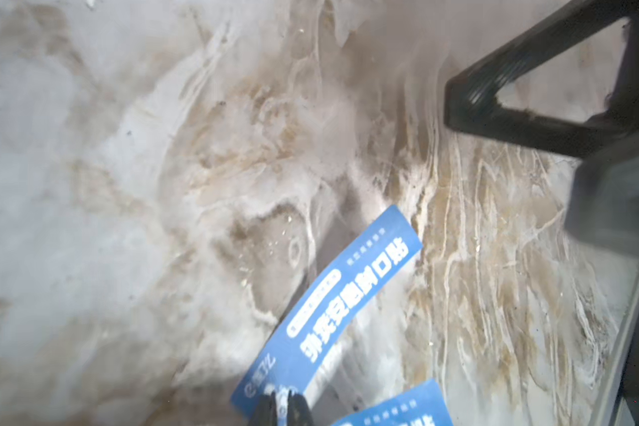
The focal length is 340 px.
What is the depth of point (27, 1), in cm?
8.5
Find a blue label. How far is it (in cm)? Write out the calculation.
Pixel: (282, 372)
Endpoints: (246, 416), (404, 219)
Size in pixels = √((404 - 246)² + (416 - 219)²) = 253 px
Actual size ≈ 7.7 cm
Depth = focal length × actual size / size in pixels = 340 × 7.7 / 253 = 10.3 cm
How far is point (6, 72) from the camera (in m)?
0.080
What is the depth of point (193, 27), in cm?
11.0
